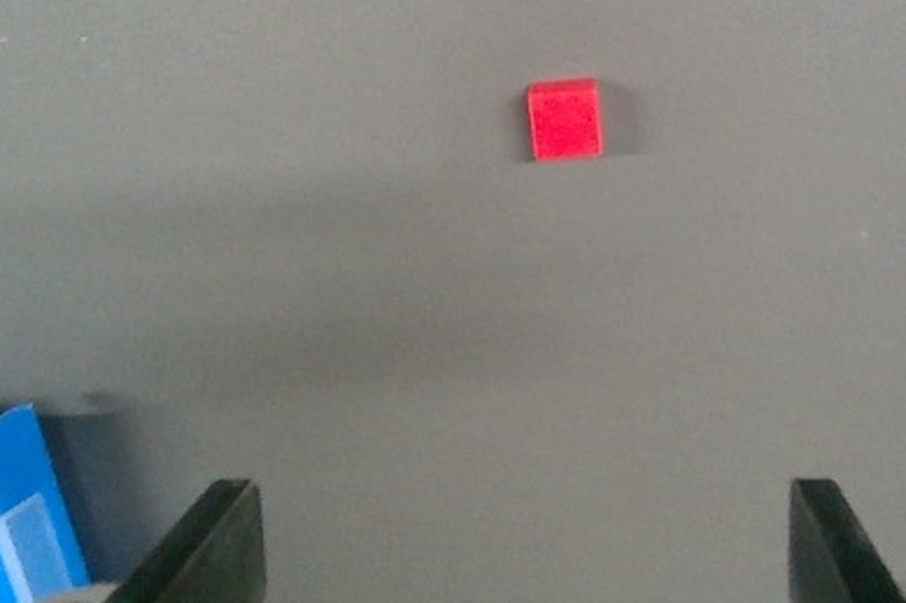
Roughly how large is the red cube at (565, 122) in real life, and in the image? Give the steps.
Real span ~ 4.2 cm
Edge pixels: (562, 80), (569, 156)
Span in the image = sqrt((569 - 562)**2 + (156 - 80)**2) = 76 px
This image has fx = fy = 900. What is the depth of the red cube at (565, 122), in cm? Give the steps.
Depth = focal length * real span / span in the image = 900 * 4.2 / 76 = 49.7 cm
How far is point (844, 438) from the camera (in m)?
0.56
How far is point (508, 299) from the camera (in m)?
0.54
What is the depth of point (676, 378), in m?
0.55
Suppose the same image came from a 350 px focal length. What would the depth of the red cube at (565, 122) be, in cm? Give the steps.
Depth = focal length * real span / span in the image = 350 * 4.2 / 76 = 19.3 cm
